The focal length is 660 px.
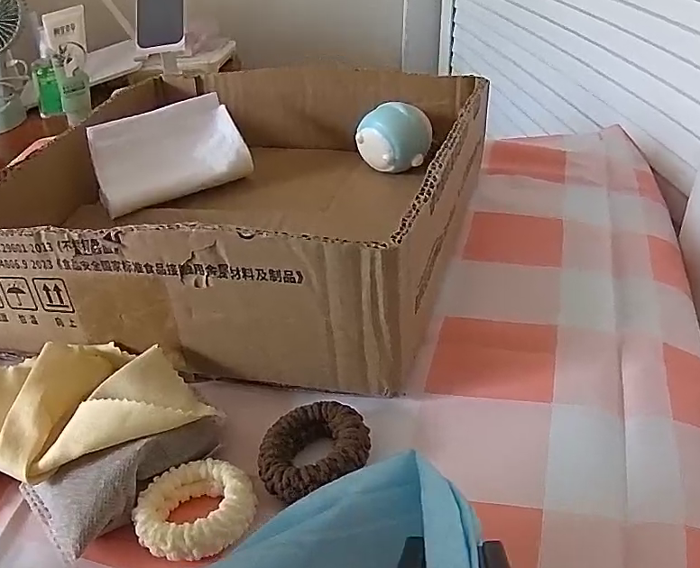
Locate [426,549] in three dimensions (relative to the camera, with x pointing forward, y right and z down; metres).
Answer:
(0.120, 0.014, 0.050)

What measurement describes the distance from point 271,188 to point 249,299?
0.605 feet

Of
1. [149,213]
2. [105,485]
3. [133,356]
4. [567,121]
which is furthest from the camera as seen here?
[567,121]

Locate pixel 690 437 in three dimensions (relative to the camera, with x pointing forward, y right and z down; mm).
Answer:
(250, 142, 62)

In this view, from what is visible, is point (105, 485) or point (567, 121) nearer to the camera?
point (105, 485)

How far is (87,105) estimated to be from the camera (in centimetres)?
80.9

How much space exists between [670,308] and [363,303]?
0.586 feet

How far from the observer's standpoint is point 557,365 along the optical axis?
0.294 metres

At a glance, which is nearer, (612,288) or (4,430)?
(4,430)

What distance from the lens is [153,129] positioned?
16.99 inches

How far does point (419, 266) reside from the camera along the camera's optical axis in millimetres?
286

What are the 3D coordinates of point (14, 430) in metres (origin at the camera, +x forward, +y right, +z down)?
(0.250, -0.141, 0.054)

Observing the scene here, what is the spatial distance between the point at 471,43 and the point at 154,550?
2.952 feet

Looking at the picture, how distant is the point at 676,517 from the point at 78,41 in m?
0.820

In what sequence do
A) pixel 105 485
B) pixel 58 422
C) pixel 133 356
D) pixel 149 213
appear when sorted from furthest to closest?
pixel 149 213 > pixel 133 356 > pixel 58 422 > pixel 105 485

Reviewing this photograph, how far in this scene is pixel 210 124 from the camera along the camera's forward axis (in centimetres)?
44.7

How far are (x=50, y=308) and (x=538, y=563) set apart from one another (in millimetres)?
246

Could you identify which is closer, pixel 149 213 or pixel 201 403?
pixel 201 403

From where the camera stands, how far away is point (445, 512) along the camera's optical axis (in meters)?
0.130

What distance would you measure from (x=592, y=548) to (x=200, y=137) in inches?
13.92

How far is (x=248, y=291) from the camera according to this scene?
0.267 m

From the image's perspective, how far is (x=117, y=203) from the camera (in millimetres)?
404

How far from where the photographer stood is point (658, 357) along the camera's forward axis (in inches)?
11.57
